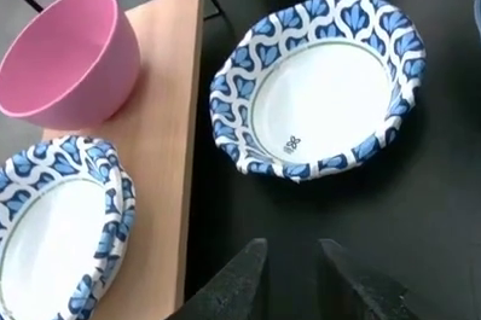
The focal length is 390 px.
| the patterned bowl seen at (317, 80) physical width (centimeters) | 17.7 |
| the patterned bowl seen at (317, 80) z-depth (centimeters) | 36.4 |
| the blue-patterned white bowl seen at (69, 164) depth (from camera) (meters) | 0.338 |
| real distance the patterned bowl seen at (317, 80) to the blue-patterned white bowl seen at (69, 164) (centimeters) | 23.4 |
